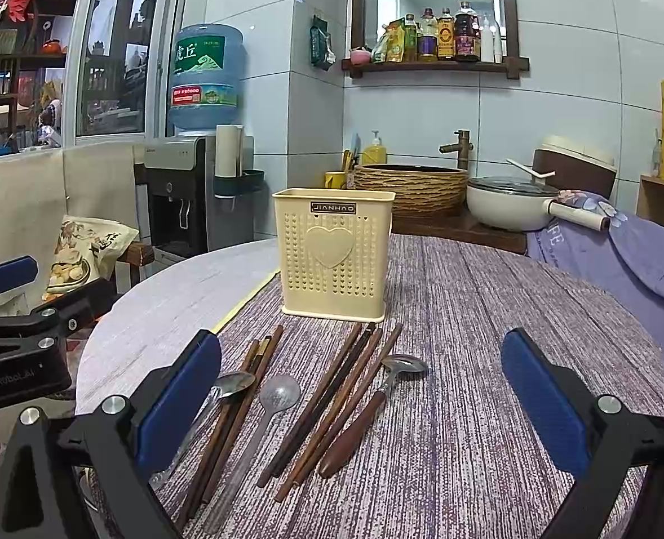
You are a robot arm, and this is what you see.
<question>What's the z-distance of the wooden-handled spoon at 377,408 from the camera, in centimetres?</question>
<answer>26.9</answer>
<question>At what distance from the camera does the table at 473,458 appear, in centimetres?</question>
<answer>21.6</answer>
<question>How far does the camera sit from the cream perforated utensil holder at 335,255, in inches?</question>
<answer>16.1</answer>
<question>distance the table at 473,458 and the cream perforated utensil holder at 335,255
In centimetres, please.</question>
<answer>26.9</answer>
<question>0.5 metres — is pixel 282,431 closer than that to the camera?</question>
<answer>Yes.</answer>
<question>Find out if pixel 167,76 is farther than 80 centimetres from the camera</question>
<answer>Yes.</answer>
